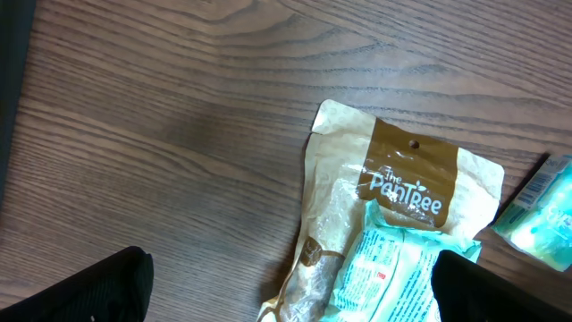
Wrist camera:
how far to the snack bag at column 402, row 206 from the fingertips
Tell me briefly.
The distance from the fingertips to the snack bag at column 402, row 206 is 13.9 centimeters.
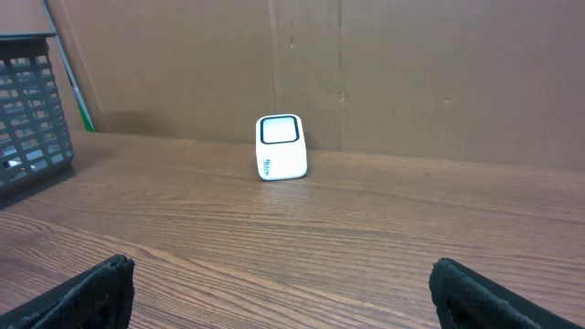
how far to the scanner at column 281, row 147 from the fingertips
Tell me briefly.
The distance from the fingertips to the scanner at column 281, row 147 is 43.8 centimeters.
